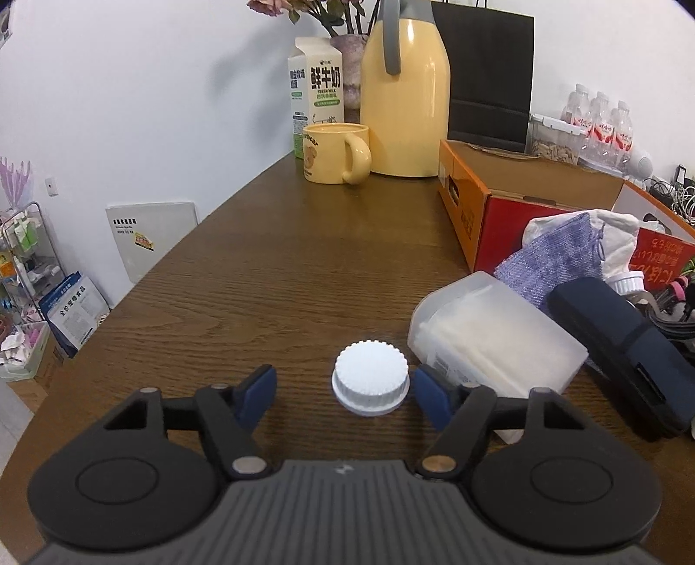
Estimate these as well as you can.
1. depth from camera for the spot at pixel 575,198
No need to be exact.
Approx. 0.39 m.
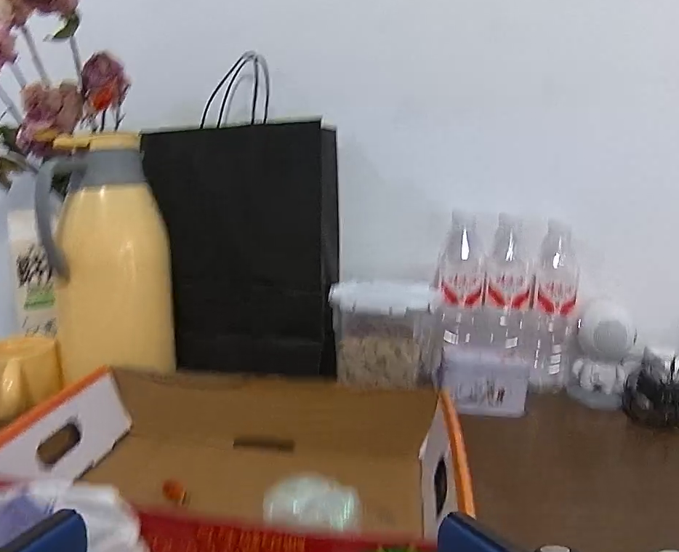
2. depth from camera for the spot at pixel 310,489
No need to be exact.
Approx. 0.32 m.
